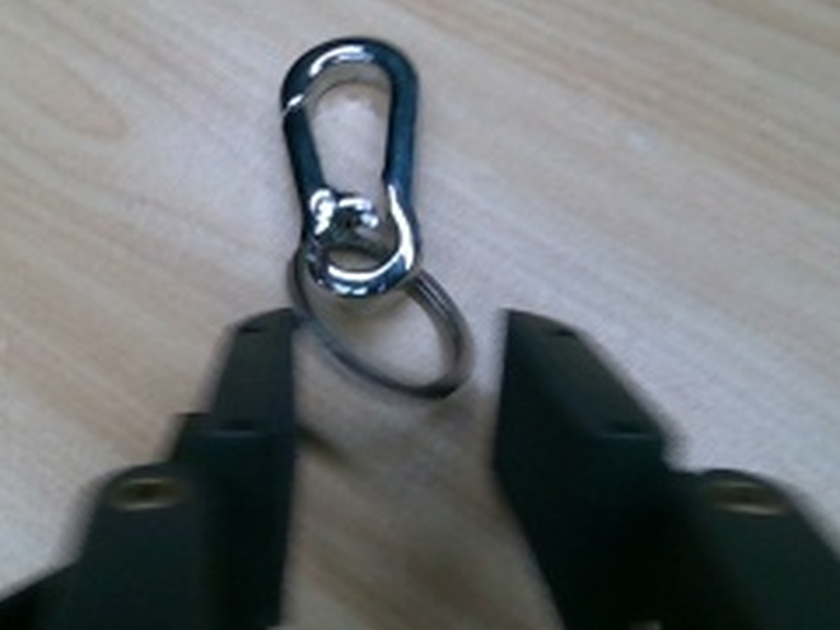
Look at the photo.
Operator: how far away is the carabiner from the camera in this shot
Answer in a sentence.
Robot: The distance between the lens and the carabiner is 13.1 cm.
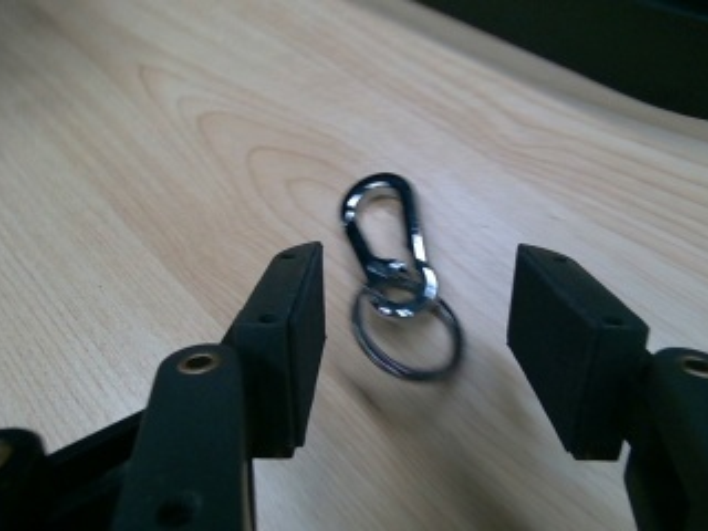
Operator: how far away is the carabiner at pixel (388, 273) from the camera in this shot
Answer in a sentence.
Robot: The distance between the lens and the carabiner at pixel (388, 273) is 12.6 cm.
